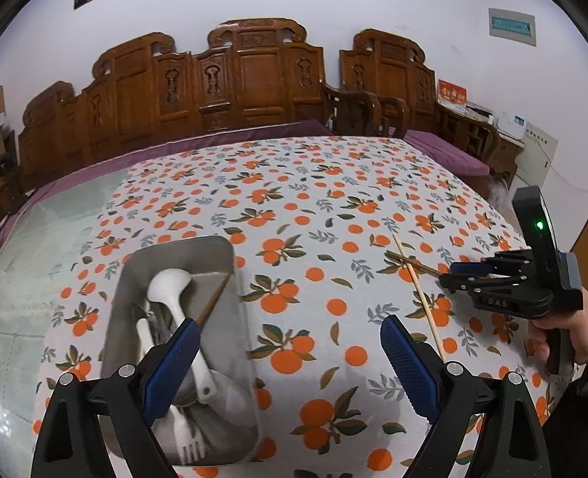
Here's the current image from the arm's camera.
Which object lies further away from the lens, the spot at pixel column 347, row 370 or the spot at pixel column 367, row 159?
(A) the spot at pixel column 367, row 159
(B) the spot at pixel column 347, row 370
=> A
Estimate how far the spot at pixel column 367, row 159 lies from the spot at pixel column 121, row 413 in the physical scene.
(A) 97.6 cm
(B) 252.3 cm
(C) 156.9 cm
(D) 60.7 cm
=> D
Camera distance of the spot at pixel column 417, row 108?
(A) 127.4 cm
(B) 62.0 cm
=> A
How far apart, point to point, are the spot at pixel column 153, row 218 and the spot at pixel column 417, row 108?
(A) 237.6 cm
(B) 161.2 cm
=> B
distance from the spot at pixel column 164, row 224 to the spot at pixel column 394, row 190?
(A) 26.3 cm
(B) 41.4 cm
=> B
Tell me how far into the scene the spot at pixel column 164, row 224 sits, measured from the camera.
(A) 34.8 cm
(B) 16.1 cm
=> A
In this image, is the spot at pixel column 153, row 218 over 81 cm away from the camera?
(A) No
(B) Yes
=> A
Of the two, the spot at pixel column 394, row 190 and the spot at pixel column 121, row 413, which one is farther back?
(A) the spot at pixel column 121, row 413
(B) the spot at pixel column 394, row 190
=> B
